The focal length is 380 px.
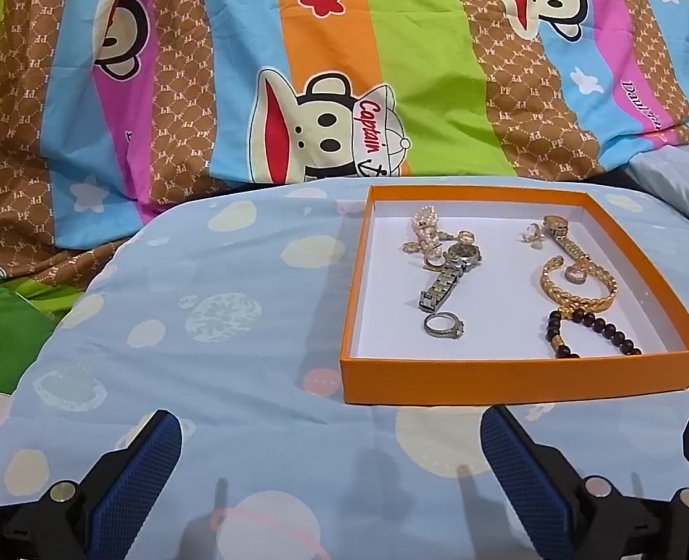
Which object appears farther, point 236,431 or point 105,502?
point 236,431

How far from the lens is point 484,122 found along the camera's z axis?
480 mm

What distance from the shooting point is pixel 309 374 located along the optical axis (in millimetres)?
194

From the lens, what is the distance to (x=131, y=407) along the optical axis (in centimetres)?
17.8

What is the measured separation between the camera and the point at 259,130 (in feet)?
1.551

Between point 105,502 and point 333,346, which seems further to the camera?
point 333,346

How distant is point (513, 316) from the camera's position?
0.712ft

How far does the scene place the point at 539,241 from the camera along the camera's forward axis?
283 millimetres

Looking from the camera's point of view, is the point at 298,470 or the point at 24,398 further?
the point at 24,398

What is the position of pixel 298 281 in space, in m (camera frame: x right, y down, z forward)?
(-0.032, 0.001, 0.264)

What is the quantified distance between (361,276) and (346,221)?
114 millimetres

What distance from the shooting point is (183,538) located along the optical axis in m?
0.119

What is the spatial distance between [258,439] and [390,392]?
65 millimetres

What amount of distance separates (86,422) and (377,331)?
0.180 m

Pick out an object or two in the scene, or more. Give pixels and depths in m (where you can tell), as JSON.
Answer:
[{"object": "gold watch", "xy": [562, 242], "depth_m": 0.273}, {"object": "dark bead bracelet", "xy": [593, 333]}, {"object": "gold chain bracelet", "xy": [577, 285]}, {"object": "silver watch", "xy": [451, 276], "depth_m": 0.241}, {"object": "orange tray", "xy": [512, 378], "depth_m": 0.153}, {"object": "silver ring", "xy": [443, 326]}]

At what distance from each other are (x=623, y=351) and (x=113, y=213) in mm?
621

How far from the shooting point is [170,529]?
12.1 centimetres

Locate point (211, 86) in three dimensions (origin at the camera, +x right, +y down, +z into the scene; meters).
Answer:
(-0.191, -0.285, 0.479)
